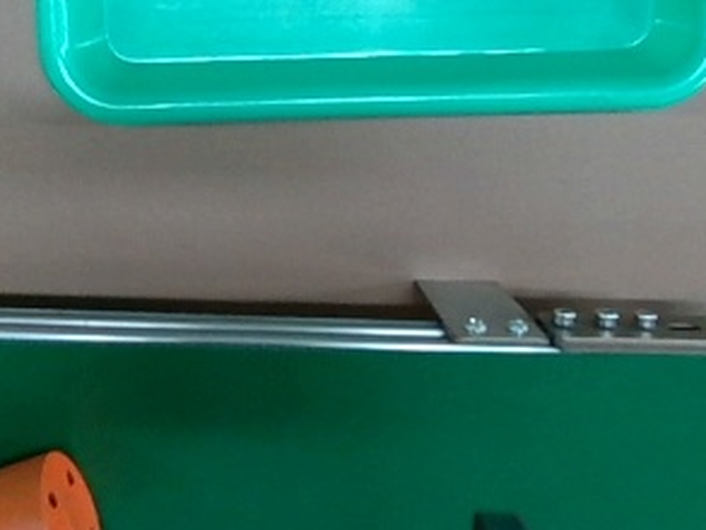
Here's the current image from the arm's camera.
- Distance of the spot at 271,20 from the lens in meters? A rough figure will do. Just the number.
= 0.35
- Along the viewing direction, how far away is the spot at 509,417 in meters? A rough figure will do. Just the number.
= 0.33
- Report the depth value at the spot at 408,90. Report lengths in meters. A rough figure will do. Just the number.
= 0.35
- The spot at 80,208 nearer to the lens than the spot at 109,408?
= no
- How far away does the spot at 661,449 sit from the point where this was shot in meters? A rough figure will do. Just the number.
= 0.34
